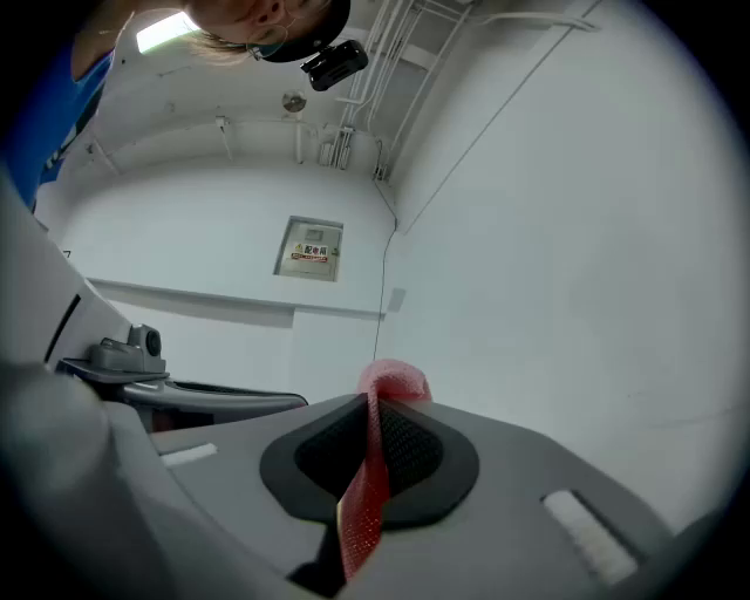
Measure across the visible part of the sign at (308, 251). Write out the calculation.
True span ≈ 27.6 cm
Opposite edges: (293, 250), (327, 254)
Apparent span = √((327 − 293)² + (254 − 250)²) = 34 px
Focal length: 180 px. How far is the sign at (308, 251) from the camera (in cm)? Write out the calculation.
Depth = focal length × true span / apparent span = 180 × 27.6 / 34 = 146.1 cm
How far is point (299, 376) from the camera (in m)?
1.099
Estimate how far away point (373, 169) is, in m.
1.681
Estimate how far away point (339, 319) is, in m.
1.279
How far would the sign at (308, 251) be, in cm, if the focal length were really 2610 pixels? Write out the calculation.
Depth = focal length × true span / apparent span = 2610 × 27.6 / 34 = 2118.7 cm
